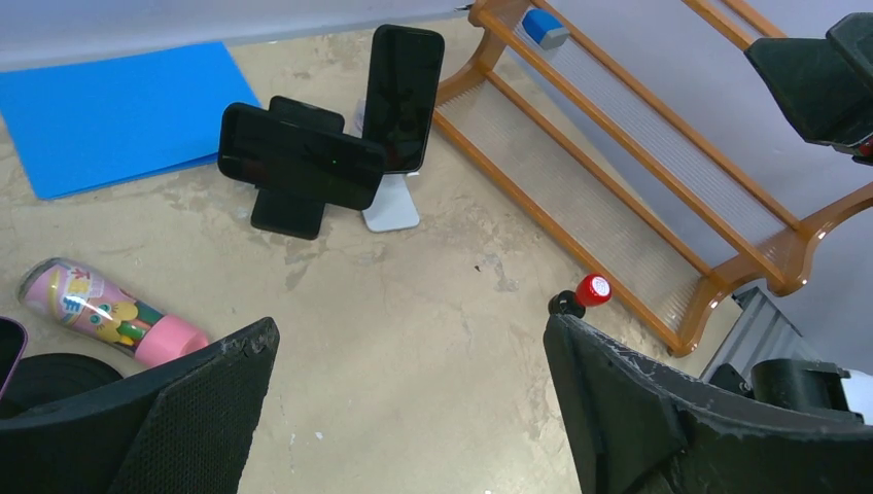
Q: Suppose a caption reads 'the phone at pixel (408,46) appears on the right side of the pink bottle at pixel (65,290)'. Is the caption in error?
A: no
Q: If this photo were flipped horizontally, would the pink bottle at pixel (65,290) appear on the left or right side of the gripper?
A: right
